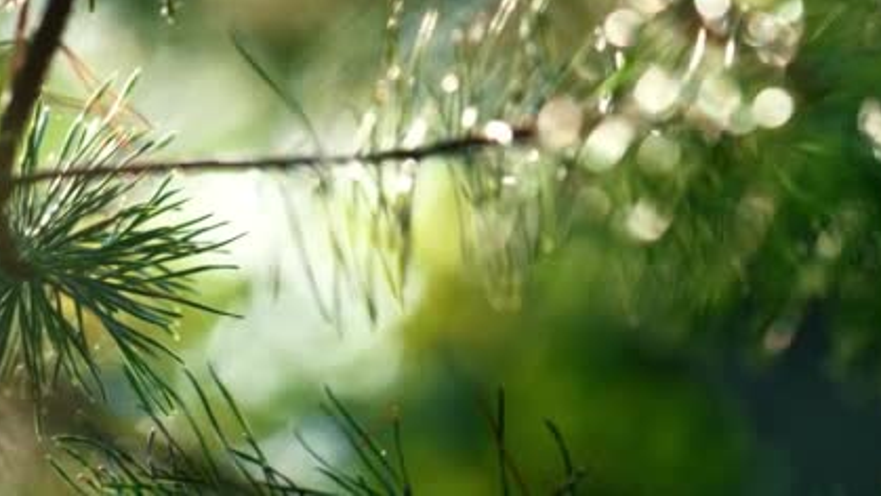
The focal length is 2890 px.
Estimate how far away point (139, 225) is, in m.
0.624
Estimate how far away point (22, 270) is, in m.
0.597
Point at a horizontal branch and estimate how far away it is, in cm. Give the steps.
Position in the image: (299, 160)
Opposite edges: (13, 181), (530, 135)
Apparent size = sqrt((530 - 13)^2 + (181 - 135)^2) = 519 px
True size ≈ 12.0 cm
Depth = focal length * true size / apparent size = 2890 * 12.0 / 519 = 66.8 cm
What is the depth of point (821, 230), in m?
0.751
